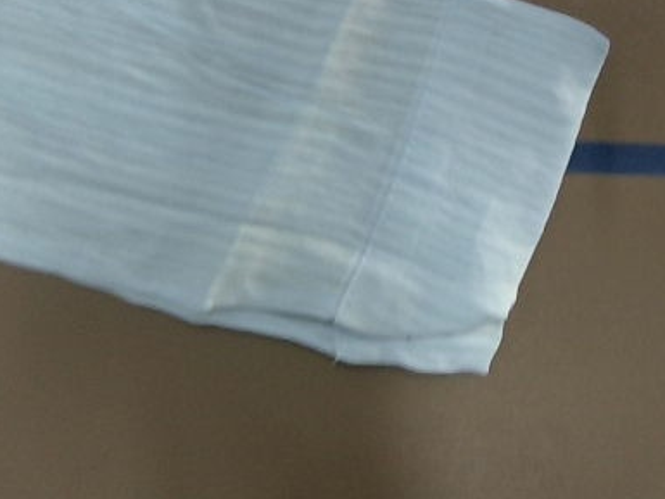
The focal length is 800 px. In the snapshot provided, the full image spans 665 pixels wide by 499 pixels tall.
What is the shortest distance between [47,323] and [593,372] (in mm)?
178

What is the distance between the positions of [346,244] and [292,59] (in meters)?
0.06

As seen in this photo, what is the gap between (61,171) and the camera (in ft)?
0.85

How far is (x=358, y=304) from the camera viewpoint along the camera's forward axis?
25.3 centimetres

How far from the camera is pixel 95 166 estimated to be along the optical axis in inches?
10.19

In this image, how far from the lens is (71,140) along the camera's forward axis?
0.26 metres

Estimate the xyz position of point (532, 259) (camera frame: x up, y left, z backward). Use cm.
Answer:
(-0.3, -6.4, -25.0)

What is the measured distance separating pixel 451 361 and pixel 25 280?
0.462ft

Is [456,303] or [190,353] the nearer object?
[456,303]

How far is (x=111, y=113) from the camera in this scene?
256 mm

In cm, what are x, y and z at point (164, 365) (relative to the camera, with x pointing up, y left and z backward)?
(-3.7, 5.4, -27.1)

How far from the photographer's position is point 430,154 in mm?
244

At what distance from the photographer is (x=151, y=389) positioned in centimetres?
27.3

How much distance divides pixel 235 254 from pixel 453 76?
0.287ft

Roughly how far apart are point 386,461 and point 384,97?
4.67 inches

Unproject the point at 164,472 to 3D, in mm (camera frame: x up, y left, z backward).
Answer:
(-73, 55, -277)

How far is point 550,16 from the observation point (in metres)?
0.23

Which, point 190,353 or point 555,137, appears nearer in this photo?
point 555,137

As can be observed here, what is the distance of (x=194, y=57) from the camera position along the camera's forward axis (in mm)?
250

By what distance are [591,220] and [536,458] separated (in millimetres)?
80
